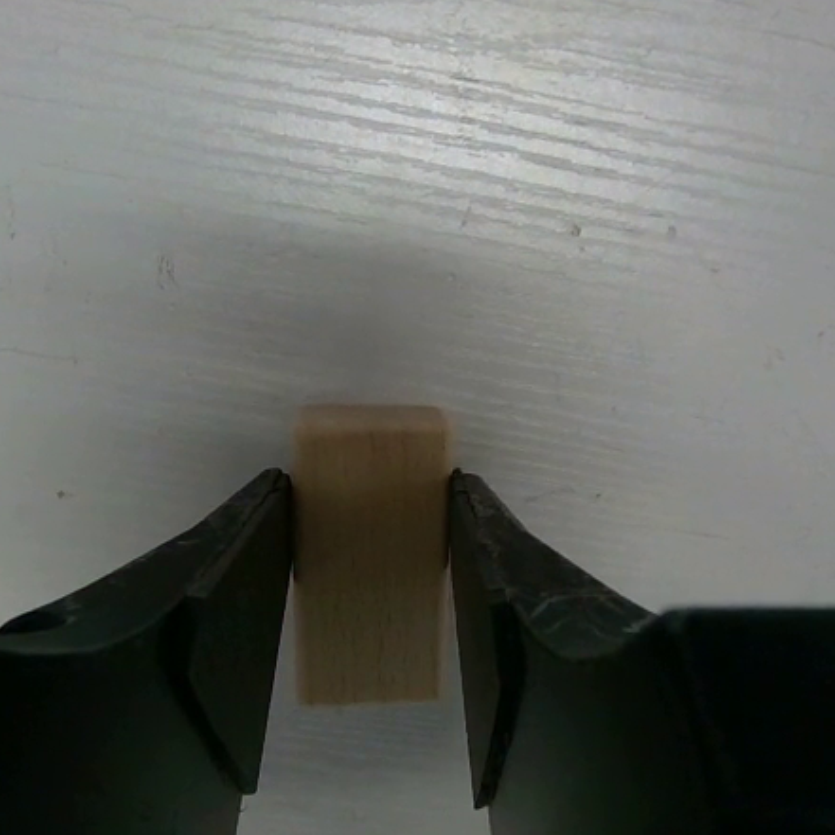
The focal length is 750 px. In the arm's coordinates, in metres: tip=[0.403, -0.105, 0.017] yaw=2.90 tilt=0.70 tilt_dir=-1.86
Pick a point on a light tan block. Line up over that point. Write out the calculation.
Light tan block: pixel (370, 580)
Going straight down, the gripper lands at: (369, 490)
Gap right in the image ≈ 0.000 m
Gap up in the image ≈ -0.014 m
Image right, in the arm's axes = (cos(yaw), sin(yaw)) = (cos(2.90), sin(2.90)) = (-0.971, 0.239)
Image up, in the arm's axes = (-sin(yaw), cos(yaw)) = (-0.239, -0.971)
Move = gap right · image right + gap up · image up = 0.000 · (-0.971, 0.239) + (-0.014) · (-0.239, -0.971) = (0.003, 0.014) m
Target = tip + move = (0.403, -0.105) + (0.003, 0.014) = (0.406, -0.091) m
Distance to move = √(0.003² + 0.014²) = 0.014 m
Lined up before the move (within 0.02 m)? 0.014 < 0.02, so yes
